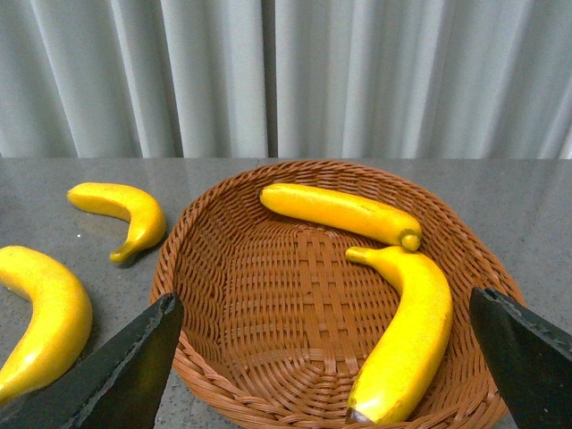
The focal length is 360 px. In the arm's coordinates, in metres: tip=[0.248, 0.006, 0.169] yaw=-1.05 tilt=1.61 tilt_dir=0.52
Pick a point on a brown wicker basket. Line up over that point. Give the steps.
Brown wicker basket: at (284, 317)
Spot straight below the gripper: below the picture
Error right in the picture: about -0.013 m
Error up in the picture: about 0.146 m
Picture right, in the arm's axes = (cos(yaw), sin(yaw)) = (cos(-1.05), sin(-1.05)) = (0.498, -0.867)
Picture up, in the arm's axes = (-sin(yaw), cos(yaw)) = (0.867, 0.498)
Move = error right * picture right + error up * picture up = -0.013 * (0.498, -0.867) + 0.146 * (0.867, 0.498) = (0.120, 0.084) m
Target = tip + move = (0.248, 0.006) + (0.120, 0.084) = (0.368, 0.090) m
Length of the move = sqrt(0.120^2 + 0.084^2) = 0.146 m
Lined up before the move (within 0.02 m)? 0.146 >= 0.02, so no
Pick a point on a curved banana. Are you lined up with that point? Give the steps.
Curved banana: at (54, 339)
Spot straight below the gripper: below the picture
Error right in the picture: about -0.173 m
Error up in the picture: about 0.100 m
Picture right, in the arm's axes = (cos(yaw), sin(yaw)) = (cos(-1.05), sin(-1.05)) = (0.498, -0.867)
Picture up, in the arm's axes = (-sin(yaw), cos(yaw)) = (0.867, 0.498)
Move = error right * picture right + error up * picture up = -0.173 * (0.498, -0.867) + 0.100 * (0.867, 0.498) = (0.001, 0.200) m
Target = tip + move = (0.248, 0.006) + (0.001, 0.200) = (0.249, 0.206) m
Length of the move = sqrt(0.001^2 + 0.200^2) = 0.200 m
Lined up (within 0.02 m)? 0.200 >= 0.02, so no
